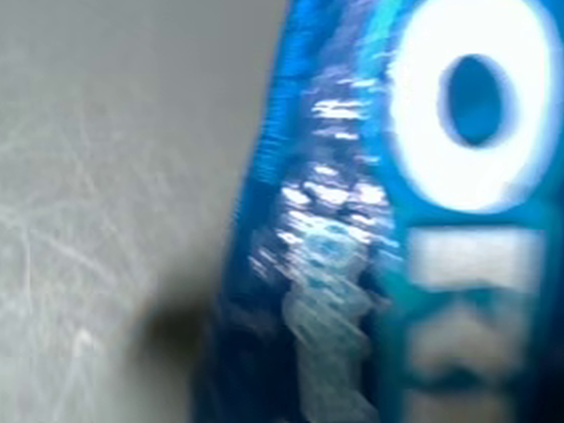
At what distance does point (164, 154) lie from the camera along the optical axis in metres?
0.11

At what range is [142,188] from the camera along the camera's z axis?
0.366ft

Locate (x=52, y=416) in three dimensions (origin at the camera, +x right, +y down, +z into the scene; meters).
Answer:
(-0.042, 0.037, 0.118)

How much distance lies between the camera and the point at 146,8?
10.9 centimetres

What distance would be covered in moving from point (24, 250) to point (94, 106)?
0.03 meters

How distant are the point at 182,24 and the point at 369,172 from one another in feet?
0.13

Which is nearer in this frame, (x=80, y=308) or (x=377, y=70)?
(x=377, y=70)

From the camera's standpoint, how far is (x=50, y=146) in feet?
0.37

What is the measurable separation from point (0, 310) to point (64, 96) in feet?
0.13

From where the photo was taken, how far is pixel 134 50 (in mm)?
110

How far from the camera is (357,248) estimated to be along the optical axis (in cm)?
9.6

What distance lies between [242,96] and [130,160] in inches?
0.87

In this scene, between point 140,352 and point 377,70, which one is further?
point 140,352

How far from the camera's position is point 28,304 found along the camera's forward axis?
117mm

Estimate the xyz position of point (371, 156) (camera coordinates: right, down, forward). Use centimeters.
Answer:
(1.3, -0.8, 9.5)

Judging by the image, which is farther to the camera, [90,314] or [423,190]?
[90,314]

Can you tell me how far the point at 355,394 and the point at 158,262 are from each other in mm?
40

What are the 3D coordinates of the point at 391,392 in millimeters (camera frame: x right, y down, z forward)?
(16, 27, 97)

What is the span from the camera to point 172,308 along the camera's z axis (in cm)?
11.3

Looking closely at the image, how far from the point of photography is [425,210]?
9.5 centimetres

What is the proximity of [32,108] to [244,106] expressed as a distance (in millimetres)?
37
